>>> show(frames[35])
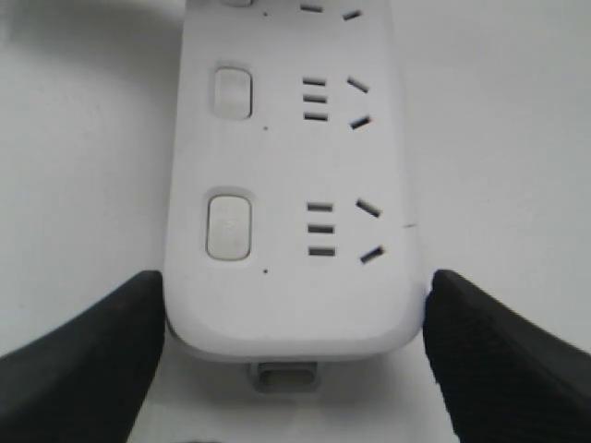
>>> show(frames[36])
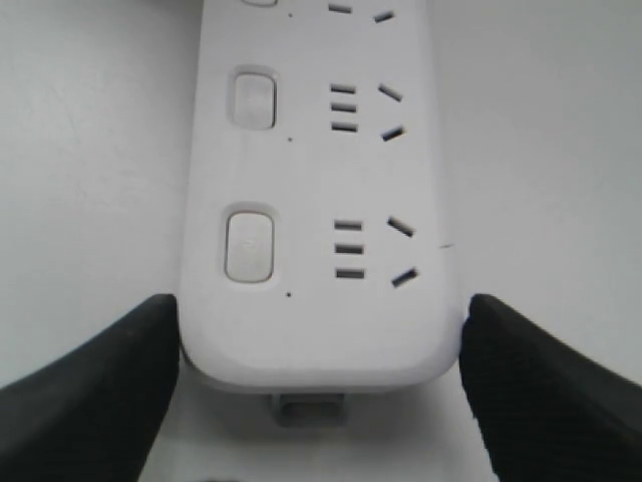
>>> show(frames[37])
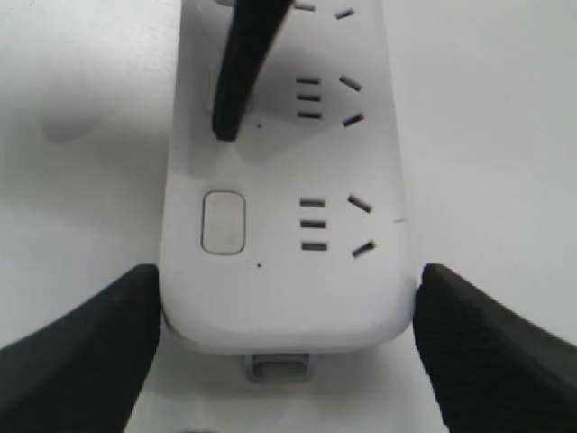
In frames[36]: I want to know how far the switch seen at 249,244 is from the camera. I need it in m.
around 0.107 metres
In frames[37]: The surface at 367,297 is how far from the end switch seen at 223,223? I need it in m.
around 0.042 metres
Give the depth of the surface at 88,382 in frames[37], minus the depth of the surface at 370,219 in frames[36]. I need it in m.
-0.035 metres
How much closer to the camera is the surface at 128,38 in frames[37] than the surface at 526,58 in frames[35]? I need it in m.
0.035 metres
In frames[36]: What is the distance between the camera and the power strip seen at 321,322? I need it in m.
around 0.103 metres
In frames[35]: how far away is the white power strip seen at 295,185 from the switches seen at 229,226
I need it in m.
around 0.020 metres
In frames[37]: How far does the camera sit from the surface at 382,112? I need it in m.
around 0.135 metres
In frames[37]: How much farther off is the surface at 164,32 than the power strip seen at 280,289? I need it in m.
around 0.058 metres
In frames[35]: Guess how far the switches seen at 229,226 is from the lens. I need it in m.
around 0.108 metres
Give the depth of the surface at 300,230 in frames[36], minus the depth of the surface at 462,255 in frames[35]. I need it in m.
-0.051 metres
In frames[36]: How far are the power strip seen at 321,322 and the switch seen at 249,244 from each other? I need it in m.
around 0.023 metres
